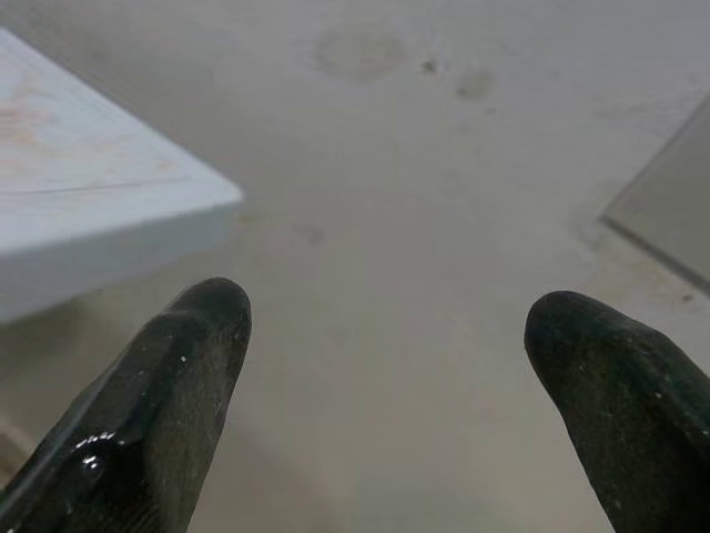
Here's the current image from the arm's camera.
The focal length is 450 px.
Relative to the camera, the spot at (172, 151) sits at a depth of 44.2 cm.
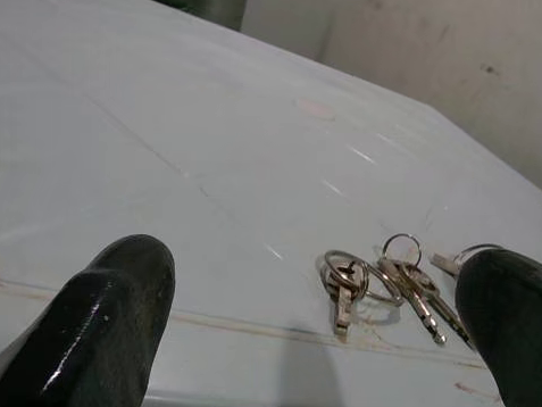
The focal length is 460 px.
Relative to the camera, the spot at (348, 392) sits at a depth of 15.3 cm.
